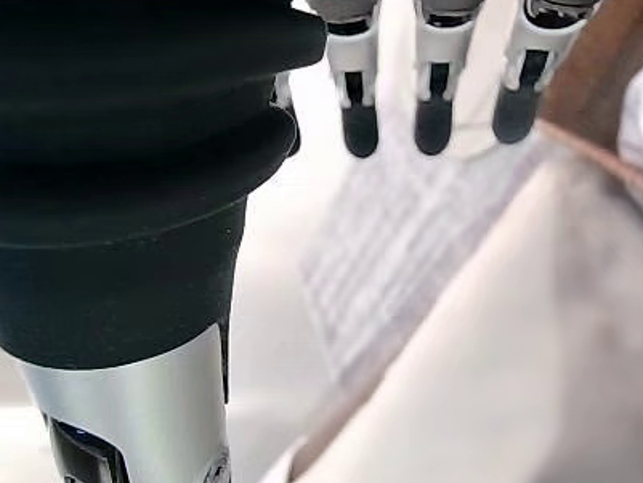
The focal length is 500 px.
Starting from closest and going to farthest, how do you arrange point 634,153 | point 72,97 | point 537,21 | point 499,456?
point 72,97, point 537,21, point 499,456, point 634,153

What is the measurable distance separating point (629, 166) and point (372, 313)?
0.700m

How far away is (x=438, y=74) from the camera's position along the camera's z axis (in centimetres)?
14.7

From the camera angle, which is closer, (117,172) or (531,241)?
(117,172)

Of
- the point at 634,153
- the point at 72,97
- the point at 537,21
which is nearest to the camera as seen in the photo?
the point at 72,97

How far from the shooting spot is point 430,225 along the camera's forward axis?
0.921 metres

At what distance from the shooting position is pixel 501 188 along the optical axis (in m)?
0.785

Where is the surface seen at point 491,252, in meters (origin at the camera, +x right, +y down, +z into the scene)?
(0.151, 0.010, 0.433)

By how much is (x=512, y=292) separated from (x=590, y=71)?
0.278m

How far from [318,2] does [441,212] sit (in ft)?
2.696

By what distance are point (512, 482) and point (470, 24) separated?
0.267 m

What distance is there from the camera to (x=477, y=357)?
36.0 cm

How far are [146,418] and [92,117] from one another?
40mm

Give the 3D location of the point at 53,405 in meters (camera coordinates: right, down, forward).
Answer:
(-0.035, 0.022, 0.068)

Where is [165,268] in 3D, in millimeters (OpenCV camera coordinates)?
(-18, 3, 62)

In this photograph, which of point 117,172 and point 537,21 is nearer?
point 117,172

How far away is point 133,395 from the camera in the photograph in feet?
0.221

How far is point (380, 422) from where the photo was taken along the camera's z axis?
38.6cm

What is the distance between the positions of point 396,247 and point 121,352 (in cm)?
95.2

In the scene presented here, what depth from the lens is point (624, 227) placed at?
38.7cm

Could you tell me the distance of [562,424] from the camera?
0.996 feet

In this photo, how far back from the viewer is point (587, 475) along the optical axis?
0.289m

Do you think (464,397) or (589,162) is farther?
(589,162)
